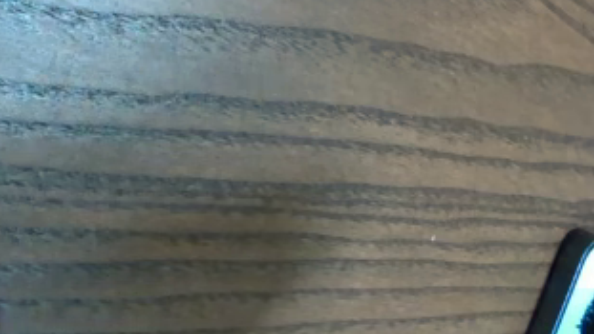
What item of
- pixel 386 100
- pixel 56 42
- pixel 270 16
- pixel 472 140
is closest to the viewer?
pixel 56 42

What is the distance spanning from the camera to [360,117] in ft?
0.43

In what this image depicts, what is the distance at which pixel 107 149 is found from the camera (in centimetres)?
10.3

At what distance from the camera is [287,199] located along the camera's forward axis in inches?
5.03

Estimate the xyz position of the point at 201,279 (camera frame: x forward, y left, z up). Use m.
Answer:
(0.121, 0.018, -0.021)

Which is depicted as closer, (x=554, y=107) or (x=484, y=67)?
(x=484, y=67)

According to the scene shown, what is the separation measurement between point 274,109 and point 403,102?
0.113 feet

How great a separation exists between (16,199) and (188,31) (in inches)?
1.52

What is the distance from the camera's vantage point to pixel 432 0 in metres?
0.14

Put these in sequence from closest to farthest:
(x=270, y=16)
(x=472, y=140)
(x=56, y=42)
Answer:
(x=56, y=42)
(x=270, y=16)
(x=472, y=140)

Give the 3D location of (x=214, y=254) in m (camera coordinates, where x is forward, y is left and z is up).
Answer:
(0.121, 0.016, -0.017)

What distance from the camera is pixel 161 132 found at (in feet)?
0.35

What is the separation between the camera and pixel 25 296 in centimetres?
10.2

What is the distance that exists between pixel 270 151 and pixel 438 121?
4.7cm

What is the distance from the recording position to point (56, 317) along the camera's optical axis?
0.350 feet

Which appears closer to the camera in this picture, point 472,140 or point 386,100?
point 386,100

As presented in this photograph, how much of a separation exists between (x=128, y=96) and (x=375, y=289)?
0.256ft

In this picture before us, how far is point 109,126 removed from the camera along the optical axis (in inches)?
4.02

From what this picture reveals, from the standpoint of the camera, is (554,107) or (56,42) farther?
(554,107)

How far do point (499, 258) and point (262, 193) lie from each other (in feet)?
0.28

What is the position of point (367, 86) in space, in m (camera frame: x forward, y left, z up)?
(0.132, -0.015, 0.017)

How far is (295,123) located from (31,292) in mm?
56

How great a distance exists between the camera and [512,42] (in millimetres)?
156
